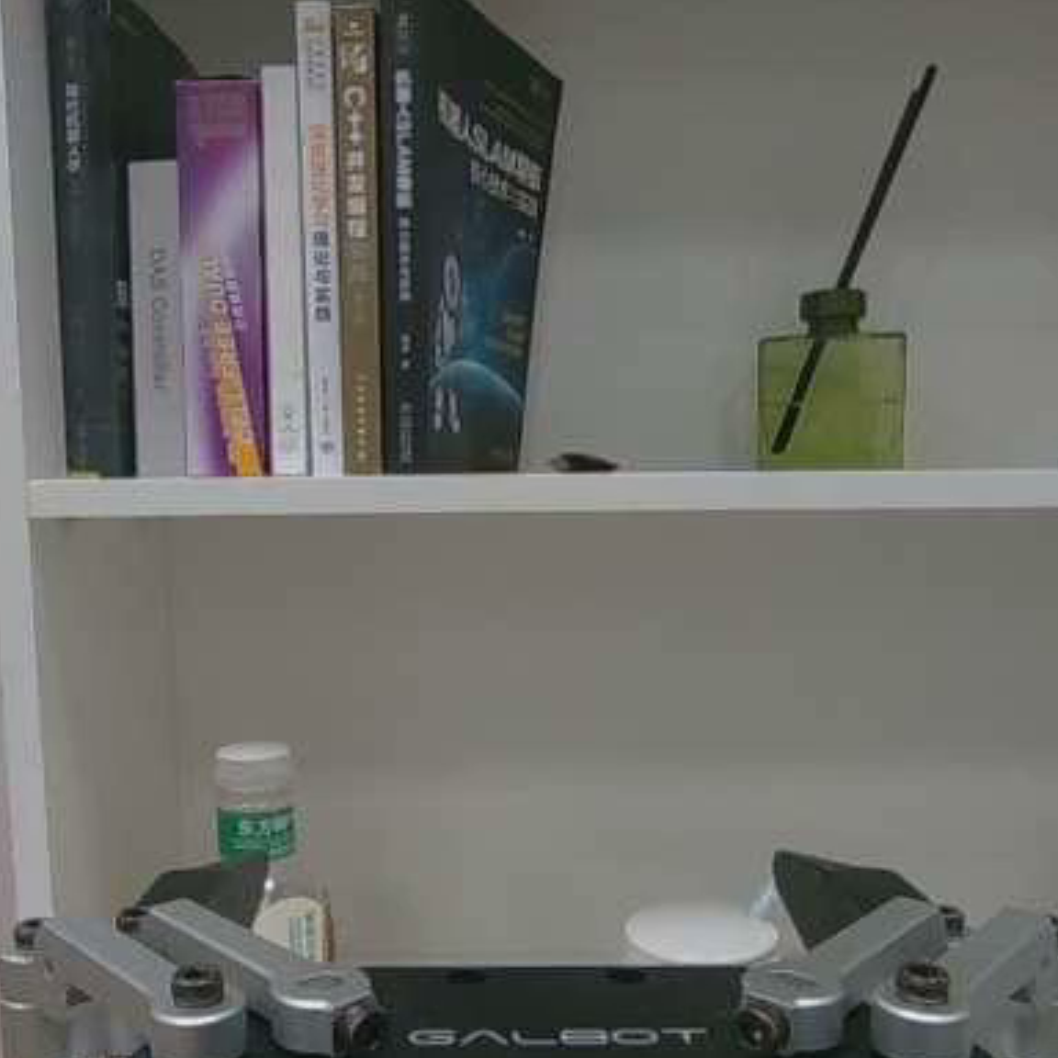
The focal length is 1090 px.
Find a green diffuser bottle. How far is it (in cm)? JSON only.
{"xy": [852, 409], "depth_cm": 68.7}
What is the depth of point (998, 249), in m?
0.739
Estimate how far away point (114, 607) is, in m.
0.647
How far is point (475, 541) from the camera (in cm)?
76.3
